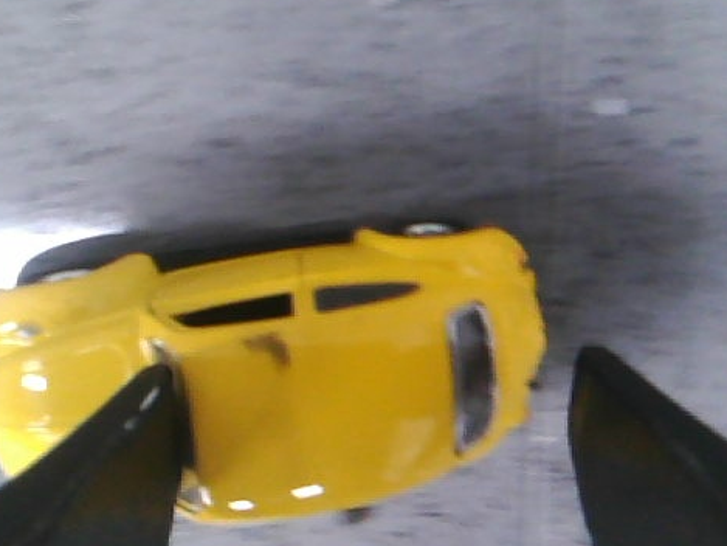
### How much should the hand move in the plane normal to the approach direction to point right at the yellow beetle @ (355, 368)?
5 millimeters left and 8 millimeters up should do it.

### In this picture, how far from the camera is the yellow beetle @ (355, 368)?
115 millimeters or so.

